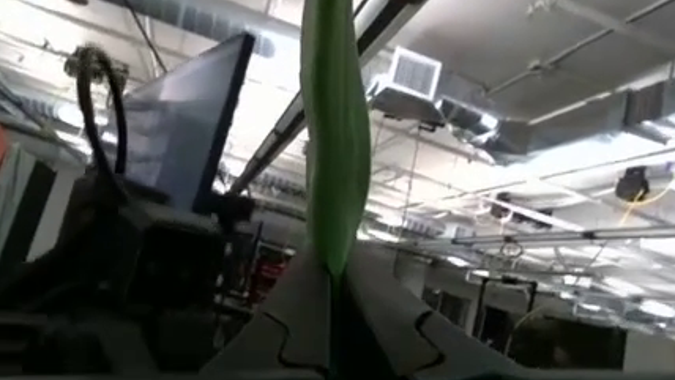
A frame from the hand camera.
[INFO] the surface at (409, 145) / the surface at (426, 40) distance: 4.7 feet
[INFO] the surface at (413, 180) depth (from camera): 17.5 feet
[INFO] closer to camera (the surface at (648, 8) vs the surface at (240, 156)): the surface at (648, 8)
